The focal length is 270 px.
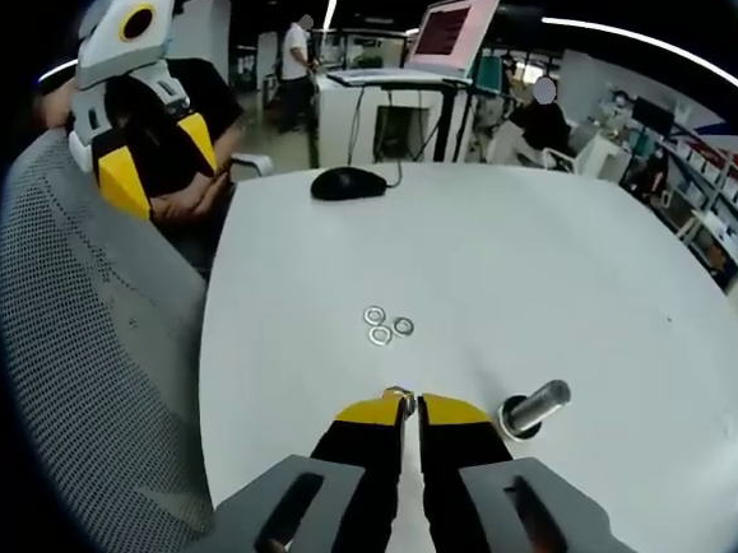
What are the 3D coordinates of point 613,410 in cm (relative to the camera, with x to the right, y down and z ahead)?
(22.3, 13.0, 14.8)

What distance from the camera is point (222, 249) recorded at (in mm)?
298

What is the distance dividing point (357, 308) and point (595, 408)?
0.802 ft

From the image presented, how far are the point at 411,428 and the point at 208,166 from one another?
22.5 cm

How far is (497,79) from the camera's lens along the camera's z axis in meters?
1.200

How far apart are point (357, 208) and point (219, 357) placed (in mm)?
256

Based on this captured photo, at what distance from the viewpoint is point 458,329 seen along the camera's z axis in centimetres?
22.6

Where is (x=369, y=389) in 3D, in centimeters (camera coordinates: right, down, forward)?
(-0.2, 8.3, 18.7)

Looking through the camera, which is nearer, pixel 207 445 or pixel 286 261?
pixel 207 445

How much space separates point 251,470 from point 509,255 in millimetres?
346

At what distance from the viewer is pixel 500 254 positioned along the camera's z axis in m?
0.302

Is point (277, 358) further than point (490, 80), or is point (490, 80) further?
point (490, 80)

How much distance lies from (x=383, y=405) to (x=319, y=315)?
0.482 feet

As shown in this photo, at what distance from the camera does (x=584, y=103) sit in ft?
9.827

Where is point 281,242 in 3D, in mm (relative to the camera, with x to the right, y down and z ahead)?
(-105, -39, 306)

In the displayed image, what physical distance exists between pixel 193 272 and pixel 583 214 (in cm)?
65.7

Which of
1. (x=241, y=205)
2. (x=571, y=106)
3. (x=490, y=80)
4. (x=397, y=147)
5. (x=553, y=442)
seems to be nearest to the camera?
(x=553, y=442)

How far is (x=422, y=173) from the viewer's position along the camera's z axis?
1.500ft

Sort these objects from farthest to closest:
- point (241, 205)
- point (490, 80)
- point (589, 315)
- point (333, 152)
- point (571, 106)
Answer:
point (571, 106), point (333, 152), point (490, 80), point (241, 205), point (589, 315)

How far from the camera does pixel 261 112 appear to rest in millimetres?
3804

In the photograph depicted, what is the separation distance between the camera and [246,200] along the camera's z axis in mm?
379

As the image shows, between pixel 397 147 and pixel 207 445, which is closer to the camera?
pixel 207 445

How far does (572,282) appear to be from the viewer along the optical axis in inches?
10.60
